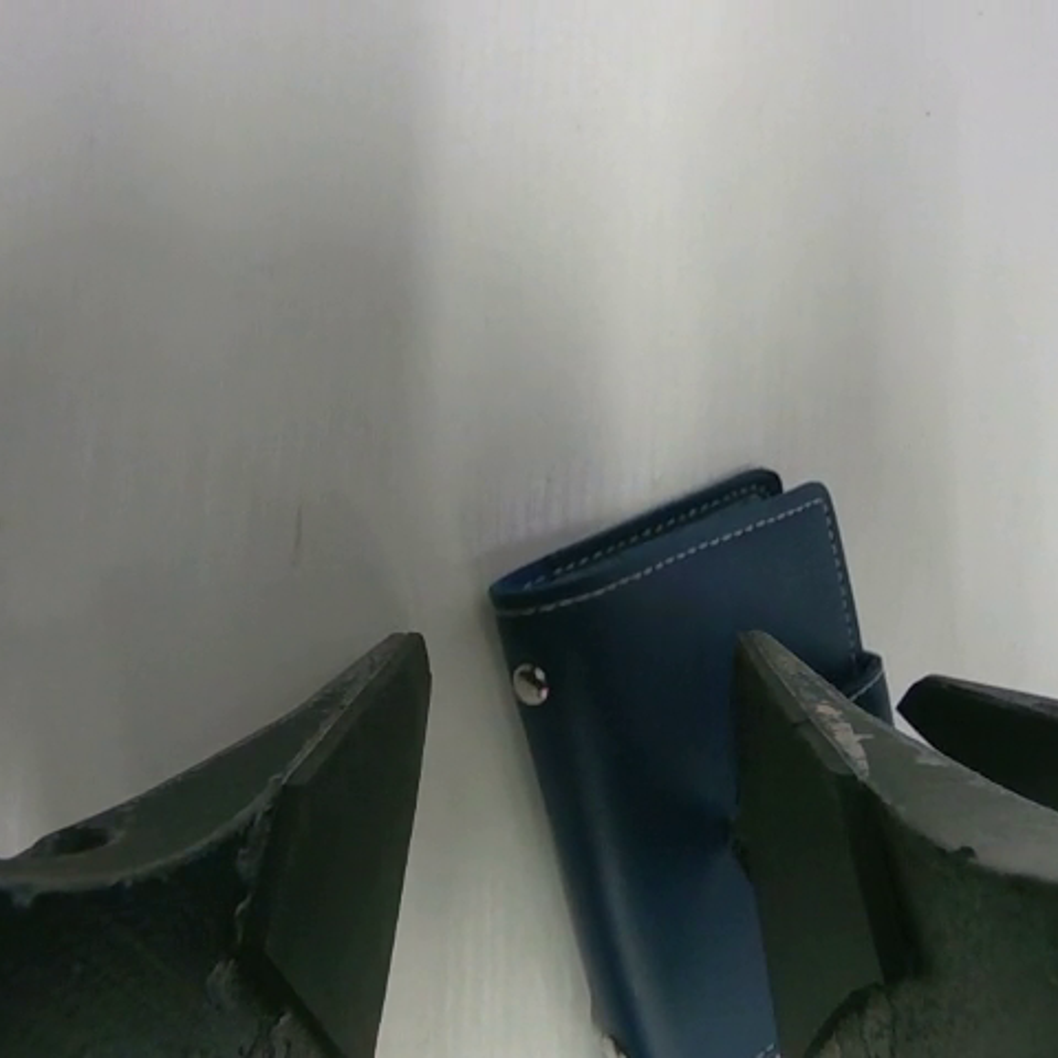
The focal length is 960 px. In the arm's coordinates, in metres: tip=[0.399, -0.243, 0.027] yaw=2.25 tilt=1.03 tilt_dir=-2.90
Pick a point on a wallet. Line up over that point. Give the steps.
Wallet: at (629, 611)
Going straight down, the gripper lands at: (557, 647)
Gap right in the picture ≈ 0.014 m
Gap up in the picture ≈ 0.006 m
Picture right, in the arm's axes = (cos(yaw), sin(yaw)) = (cos(2.25), sin(2.25)) = (-0.628, 0.778)
Picture up, in the arm's axes = (-sin(yaw), cos(yaw)) = (-0.778, -0.628)
Move = gap right × picture right + gap up × picture up = 0.014 × (-0.628, 0.778) + 0.006 × (-0.778, -0.628) = (-0.013, 0.007) m
New position = tip + move = (0.399, -0.243) + (-0.013, 0.007) = (0.386, -0.236) m
Length of the move = √((-0.013)² + 0.007²) = 0.015 m
Lined up before the move (within 0.02 m)? 0.015 < 0.02, so yes
